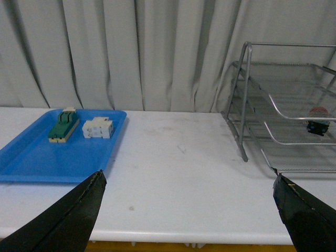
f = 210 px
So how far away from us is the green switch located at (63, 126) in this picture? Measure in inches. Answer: I'd say 22.9 inches.
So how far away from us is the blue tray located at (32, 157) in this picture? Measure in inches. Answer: I'd say 20.4 inches.
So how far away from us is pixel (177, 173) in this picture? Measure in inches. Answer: I'd say 19.0 inches.
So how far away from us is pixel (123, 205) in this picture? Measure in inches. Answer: I'd say 15.8 inches.
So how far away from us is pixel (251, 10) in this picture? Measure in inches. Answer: I'd say 22.0 inches.
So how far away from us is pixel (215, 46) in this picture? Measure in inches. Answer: I'd say 23.9 inches.
